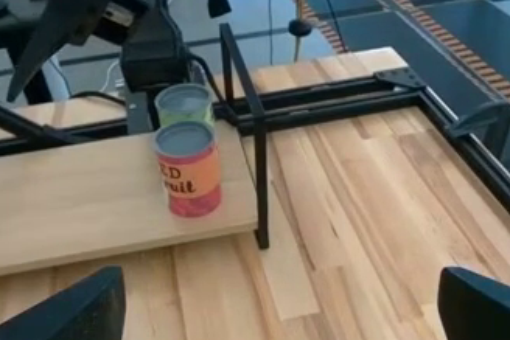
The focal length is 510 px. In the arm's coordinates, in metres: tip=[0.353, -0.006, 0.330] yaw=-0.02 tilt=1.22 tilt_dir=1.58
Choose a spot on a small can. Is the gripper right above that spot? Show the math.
Small can: at (185, 140)
Spot straight below the gripper: below the picture
Gap right in the picture ≈ -0.084 m
Gap up in the picture ≈ 0.365 m
Picture right, in the arm's axes = (cos(yaw), sin(yaw)) = (cos(-0.02), sin(-0.02)) = (1.000, -0.020)
Picture up, in the arm's axes = (-sin(yaw), cos(yaw)) = (0.020, 1.000)
Move = gap right × picture right + gap up × picture up = -0.084 × (1.000, -0.020) + 0.365 × (0.020, 1.000) = (-0.077, 0.367) m
Target = tip + move = (0.353, -0.006) + (-0.077, 0.367) = (0.276, 0.361) m
Length of the move = √((-0.077)² + 0.367²) = 0.375 m
Lined up (within 0.02 m)? 0.375 ≥ 0.02, so no
